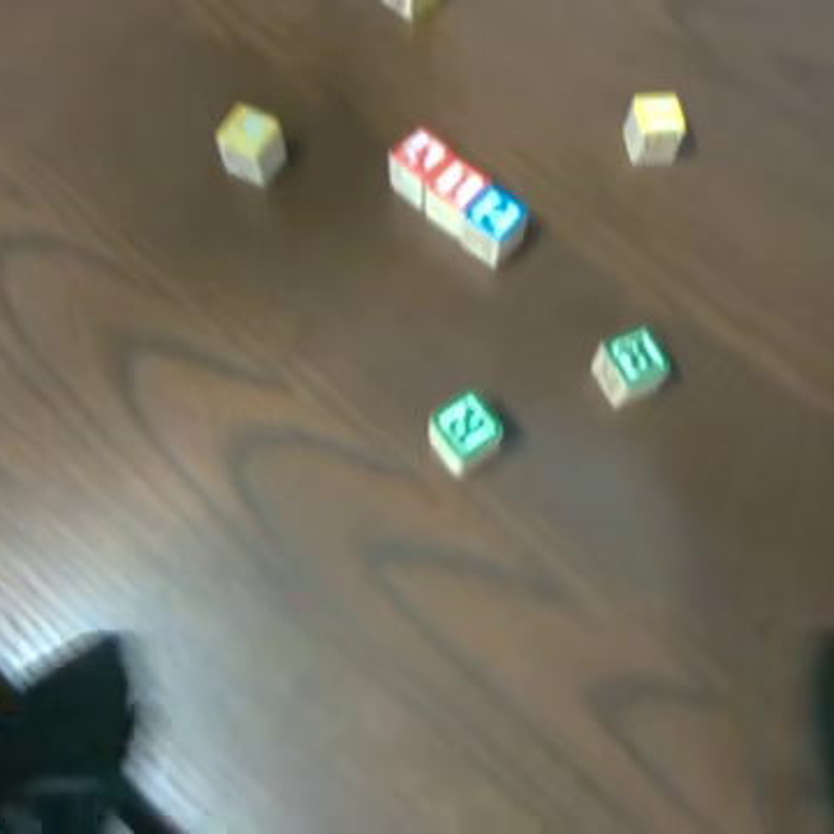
(1) Teleop here, how wide is the cube located at (631, 362) so I can set the jaws (millimeters)? No need to be exact. Digits only.
Solution: 38
